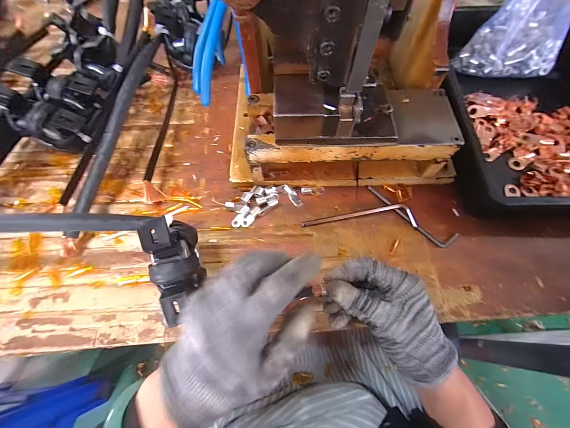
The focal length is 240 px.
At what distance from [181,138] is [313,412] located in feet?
1.41

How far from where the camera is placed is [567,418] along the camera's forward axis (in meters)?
0.76

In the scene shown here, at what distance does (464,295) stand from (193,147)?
0.41m

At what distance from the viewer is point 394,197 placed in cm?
32.8

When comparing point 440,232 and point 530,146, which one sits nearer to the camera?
point 440,232

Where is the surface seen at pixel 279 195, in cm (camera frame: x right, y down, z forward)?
(-0.7, -2.5, 33.7)

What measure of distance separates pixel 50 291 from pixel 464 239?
50.3 centimetres

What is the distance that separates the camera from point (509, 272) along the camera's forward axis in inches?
11.63

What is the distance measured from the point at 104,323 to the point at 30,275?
0.12m

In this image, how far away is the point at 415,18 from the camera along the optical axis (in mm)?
333

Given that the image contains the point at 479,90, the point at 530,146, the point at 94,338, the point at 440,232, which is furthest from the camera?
the point at 479,90

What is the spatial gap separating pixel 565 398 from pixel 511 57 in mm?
1069

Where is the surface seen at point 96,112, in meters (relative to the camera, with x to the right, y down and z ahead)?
(-0.270, -0.145, 0.351)

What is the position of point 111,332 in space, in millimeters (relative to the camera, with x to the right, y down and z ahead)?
(-191, 130, 270)

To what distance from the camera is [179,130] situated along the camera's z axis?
0.39m

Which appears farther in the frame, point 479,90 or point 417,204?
point 479,90

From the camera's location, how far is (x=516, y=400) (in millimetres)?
793

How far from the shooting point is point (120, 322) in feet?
0.90

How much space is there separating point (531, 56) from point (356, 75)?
40.6cm

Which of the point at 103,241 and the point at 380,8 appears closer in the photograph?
the point at 380,8

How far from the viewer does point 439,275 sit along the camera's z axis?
29.1cm

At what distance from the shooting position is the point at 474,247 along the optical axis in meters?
0.30

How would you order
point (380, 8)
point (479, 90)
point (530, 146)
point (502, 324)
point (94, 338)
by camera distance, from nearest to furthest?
point (380, 8), point (94, 338), point (530, 146), point (479, 90), point (502, 324)
